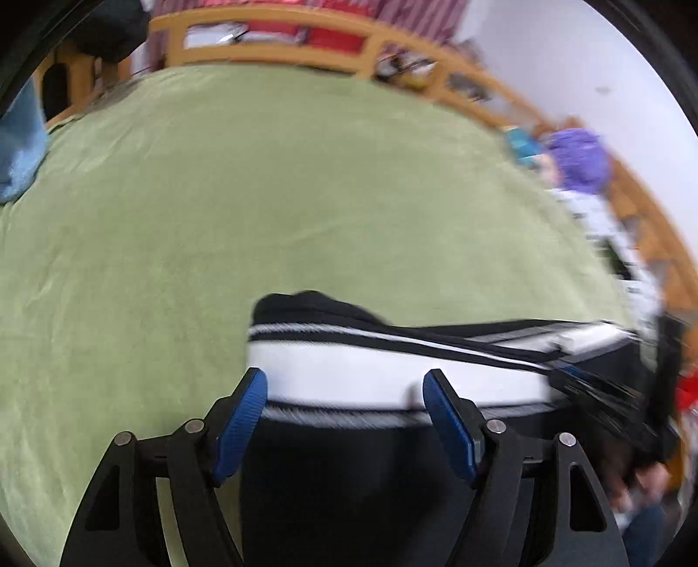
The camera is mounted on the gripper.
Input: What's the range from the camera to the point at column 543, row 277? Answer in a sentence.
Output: The point at column 543, row 277 appears at a camera distance of 346 millimetres.
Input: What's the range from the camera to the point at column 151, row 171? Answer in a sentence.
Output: The point at column 151, row 171 appears at a camera distance of 243 millimetres.
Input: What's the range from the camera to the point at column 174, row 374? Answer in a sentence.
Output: The point at column 174, row 374 appears at a camera distance of 145 millimetres.
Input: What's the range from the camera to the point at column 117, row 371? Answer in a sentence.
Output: The point at column 117, row 371 appears at a camera distance of 131 millimetres.
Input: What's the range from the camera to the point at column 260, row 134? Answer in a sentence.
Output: The point at column 260, row 134 appears at a camera distance of 337 millimetres.
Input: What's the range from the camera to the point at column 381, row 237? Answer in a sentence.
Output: The point at column 381, row 237 appears at a camera distance of 271 millimetres.
